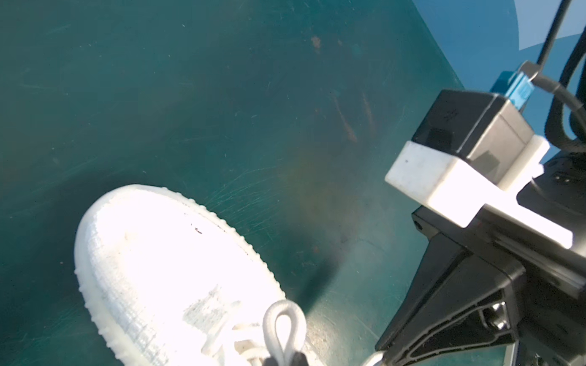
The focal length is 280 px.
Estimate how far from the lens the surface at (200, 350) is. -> 14.2 cm
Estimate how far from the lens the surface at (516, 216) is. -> 13.5 cm
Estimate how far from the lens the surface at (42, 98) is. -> 16.5 cm
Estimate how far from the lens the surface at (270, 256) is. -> 21.8 cm
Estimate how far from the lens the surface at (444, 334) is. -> 16.8 cm
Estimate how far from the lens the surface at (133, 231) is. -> 14.7 cm
